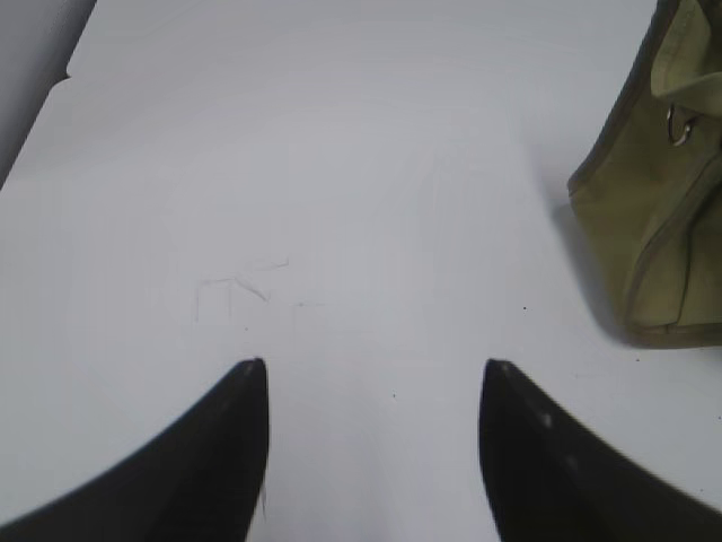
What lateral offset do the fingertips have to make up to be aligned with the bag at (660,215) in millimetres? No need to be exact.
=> 135 right
